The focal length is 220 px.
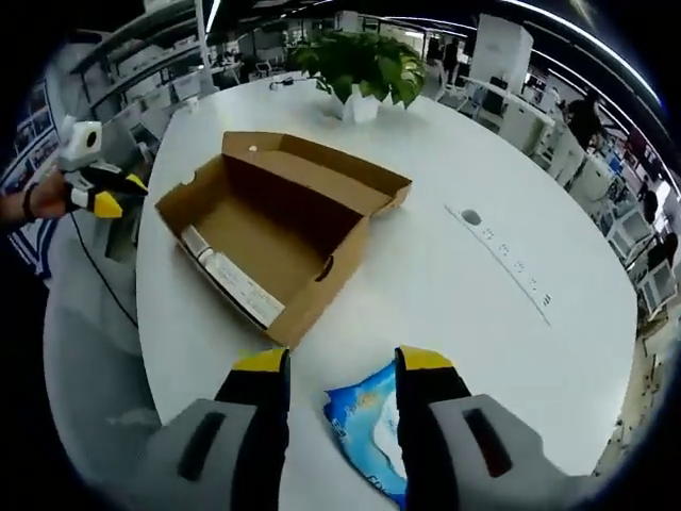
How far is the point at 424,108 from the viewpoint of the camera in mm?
716

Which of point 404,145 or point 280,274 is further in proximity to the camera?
point 404,145

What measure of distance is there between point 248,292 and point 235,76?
5540 millimetres

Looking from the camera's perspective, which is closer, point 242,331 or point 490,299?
point 242,331

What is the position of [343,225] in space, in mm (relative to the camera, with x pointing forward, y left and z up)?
(261, -2, 31)

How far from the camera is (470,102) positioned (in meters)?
2.78

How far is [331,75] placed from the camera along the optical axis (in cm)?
44.0

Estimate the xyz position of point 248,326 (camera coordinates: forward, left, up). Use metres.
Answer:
(0.251, 0.115, -0.092)

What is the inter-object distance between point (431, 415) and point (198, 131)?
3.169ft

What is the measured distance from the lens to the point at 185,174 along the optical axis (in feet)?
1.50

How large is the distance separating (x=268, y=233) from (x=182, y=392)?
10.50 inches

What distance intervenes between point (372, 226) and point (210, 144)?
1.892ft

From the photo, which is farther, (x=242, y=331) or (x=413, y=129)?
(x=413, y=129)

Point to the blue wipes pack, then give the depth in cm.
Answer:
(367, 426), 15.7 cm

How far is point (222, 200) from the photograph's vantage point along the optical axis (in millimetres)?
373

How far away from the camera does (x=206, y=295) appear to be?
272 millimetres

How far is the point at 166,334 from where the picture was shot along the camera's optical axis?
0.763 ft

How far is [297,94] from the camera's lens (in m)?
0.81
